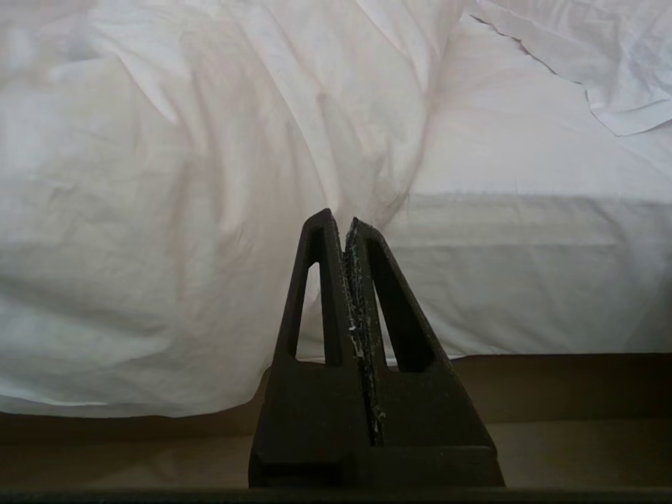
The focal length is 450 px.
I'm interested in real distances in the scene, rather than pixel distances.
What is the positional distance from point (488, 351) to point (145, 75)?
0.486 metres

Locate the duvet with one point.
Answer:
(93, 230)

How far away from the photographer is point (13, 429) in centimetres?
81.6

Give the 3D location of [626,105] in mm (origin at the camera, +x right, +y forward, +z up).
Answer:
(337, 543, 170)

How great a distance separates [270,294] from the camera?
36.6cm

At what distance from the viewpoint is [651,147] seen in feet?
1.678

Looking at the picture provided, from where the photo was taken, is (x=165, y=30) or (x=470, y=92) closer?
(x=165, y=30)

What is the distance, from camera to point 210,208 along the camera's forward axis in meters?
0.316

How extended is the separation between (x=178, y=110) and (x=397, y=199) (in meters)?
0.232

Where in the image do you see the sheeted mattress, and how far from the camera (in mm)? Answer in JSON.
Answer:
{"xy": [561, 280], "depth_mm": 514}

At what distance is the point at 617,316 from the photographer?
0.552 metres

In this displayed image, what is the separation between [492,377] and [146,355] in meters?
0.629

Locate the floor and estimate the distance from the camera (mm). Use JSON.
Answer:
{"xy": [36, 448], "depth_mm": 834}

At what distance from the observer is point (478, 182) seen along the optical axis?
0.474 m

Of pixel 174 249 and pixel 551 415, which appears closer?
pixel 174 249

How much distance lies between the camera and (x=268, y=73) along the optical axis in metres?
0.389

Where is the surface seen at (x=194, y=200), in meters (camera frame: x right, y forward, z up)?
(-0.098, 0.310, 0.035)

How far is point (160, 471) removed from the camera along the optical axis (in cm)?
81.6

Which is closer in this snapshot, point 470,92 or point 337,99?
point 337,99

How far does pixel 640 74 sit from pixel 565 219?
22.1 centimetres
